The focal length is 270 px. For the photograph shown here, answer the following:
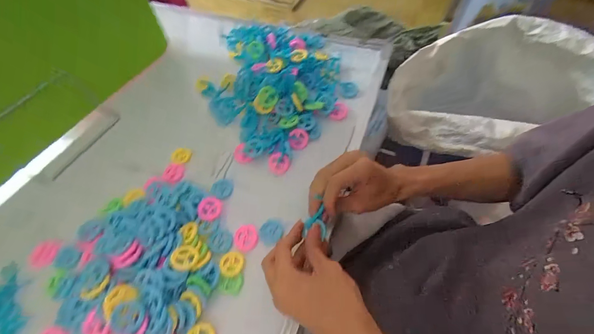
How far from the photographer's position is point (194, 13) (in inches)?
24.07

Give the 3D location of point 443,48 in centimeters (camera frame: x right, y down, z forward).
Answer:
(26.8, -21.6, 49.1)

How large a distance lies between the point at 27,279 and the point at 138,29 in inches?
18.12

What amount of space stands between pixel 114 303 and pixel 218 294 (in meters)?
0.10

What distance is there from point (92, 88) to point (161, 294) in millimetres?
571

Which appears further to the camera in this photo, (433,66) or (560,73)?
(560,73)

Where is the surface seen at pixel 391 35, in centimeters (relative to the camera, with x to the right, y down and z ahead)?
(42.0, -58.7, 119.1)

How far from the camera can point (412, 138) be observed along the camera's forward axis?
0.49 m

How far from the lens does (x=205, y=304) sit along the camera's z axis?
0.29 meters

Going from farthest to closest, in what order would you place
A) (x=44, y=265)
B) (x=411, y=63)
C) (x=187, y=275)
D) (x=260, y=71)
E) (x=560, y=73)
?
(x=560, y=73), (x=411, y=63), (x=260, y=71), (x=44, y=265), (x=187, y=275)

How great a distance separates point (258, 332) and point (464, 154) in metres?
0.42

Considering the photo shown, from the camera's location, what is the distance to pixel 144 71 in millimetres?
611

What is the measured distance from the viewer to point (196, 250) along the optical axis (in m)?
0.31

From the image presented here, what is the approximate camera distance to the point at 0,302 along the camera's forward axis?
0.993ft

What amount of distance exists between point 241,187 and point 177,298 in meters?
0.15

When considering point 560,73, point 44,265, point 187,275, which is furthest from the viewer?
point 560,73

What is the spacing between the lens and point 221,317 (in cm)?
29.1

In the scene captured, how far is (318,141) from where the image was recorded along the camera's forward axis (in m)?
0.41

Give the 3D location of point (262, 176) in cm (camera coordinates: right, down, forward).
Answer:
(-5.0, 1.3, 38.7)

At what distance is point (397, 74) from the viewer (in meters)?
0.50

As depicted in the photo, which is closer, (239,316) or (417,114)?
(239,316)

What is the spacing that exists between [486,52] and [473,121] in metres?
0.18

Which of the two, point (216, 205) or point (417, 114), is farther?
point (417, 114)
